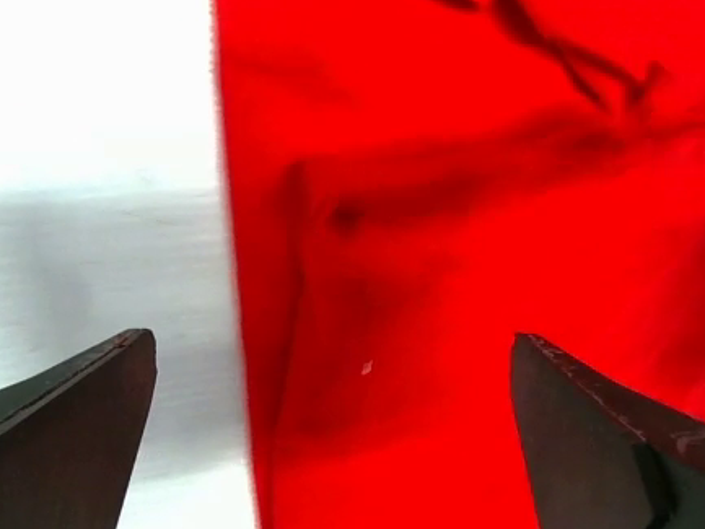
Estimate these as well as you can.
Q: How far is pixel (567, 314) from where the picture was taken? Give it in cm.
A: 25.7 cm
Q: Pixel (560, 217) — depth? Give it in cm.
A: 24.3 cm
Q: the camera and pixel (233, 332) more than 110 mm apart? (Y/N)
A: Y
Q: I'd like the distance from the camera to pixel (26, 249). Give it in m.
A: 0.187 m
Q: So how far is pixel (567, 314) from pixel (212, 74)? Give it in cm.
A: 16.4 cm
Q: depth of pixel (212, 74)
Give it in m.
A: 0.190 m
